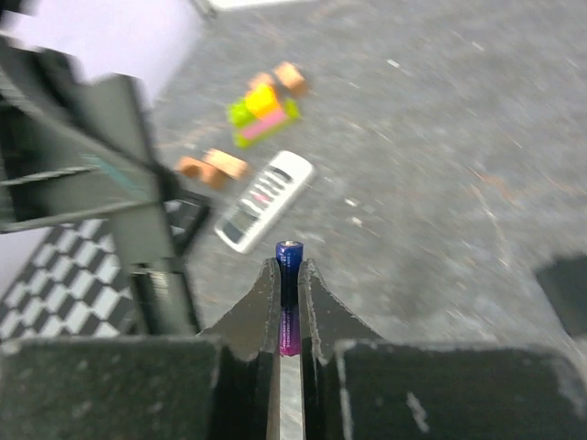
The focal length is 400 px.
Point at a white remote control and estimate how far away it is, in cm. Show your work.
Pixel: (280, 181)
Endpoints: (226, 244), (300, 156)
Apparent size = √((300 − 226)² + (244 − 156)²) = 115 px
Real size ≈ 13.4 cm
Depth = focal length × real size / apparent size = 400 × 13.4 / 115 = 46.6 cm
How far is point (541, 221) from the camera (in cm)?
32.6
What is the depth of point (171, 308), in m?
0.205
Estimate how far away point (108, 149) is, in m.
0.191
